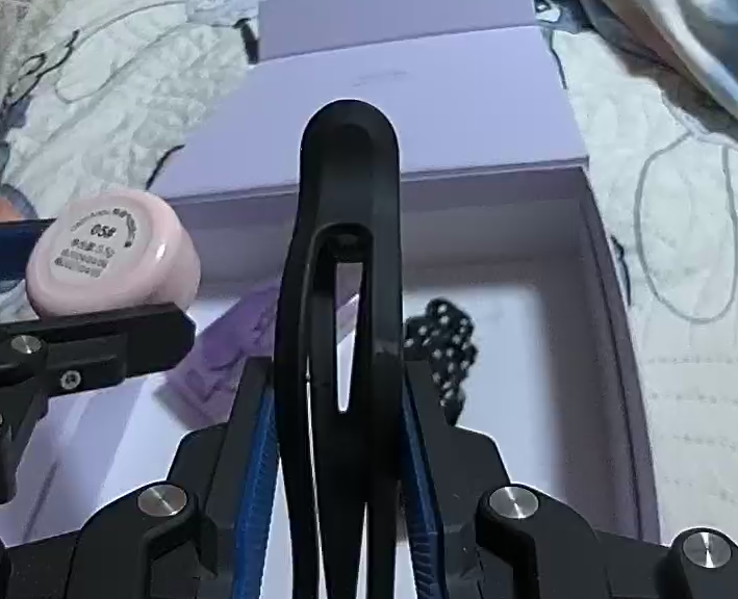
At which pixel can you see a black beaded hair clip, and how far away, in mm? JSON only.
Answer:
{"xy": [446, 332], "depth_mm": 261}

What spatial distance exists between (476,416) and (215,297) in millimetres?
153

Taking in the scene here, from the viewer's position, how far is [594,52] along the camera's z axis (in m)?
0.440

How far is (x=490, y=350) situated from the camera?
11.00 inches

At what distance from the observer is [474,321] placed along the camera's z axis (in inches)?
11.49

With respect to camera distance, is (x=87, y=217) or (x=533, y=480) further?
(x=533, y=480)

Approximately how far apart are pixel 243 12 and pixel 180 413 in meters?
0.408

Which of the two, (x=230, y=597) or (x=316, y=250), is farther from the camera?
(x=316, y=250)

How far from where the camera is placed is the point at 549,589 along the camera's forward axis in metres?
0.068

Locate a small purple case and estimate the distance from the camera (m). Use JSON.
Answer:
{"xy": [237, 332], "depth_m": 0.294}

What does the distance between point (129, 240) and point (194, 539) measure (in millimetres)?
104

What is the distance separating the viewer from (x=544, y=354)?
271mm

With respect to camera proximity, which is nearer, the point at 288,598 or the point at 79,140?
the point at 288,598

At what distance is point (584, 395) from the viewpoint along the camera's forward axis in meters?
0.252

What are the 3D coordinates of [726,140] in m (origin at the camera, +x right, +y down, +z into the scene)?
(0.223, -0.091, 0.345)

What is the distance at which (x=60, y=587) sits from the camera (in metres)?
0.069

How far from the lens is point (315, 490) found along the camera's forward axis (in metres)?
0.113

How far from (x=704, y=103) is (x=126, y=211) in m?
0.381

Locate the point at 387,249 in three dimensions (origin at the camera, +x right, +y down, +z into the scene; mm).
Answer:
(4, -10, 124)
